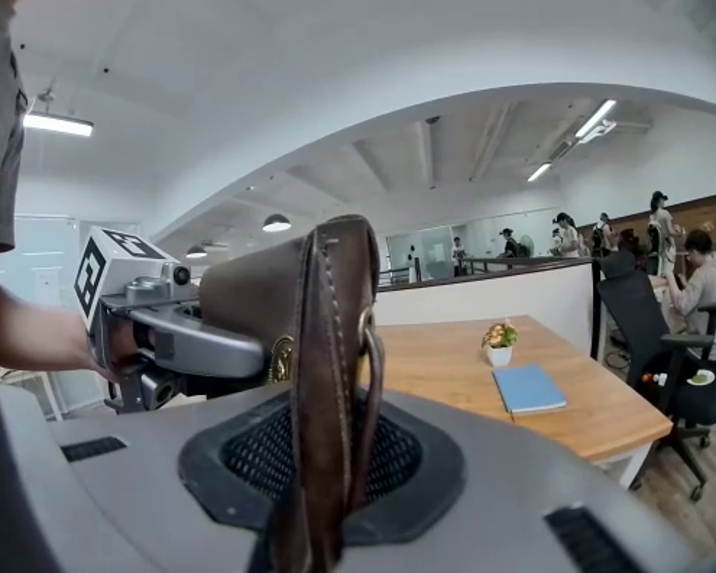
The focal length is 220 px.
> How long would a straight line from pixel (x=475, y=206) to pixel (x=329, y=80) be (feet)? Just the number.
21
> For this image, determine the depth of pixel (x=446, y=313). (in feet) Just the number.
4
> depth from camera for pixel (x=469, y=297)
(in feet) Just the number.
4
> Pixel (x=329, y=80) and pixel (x=232, y=126): which of them is farther from the lens?
pixel (x=232, y=126)
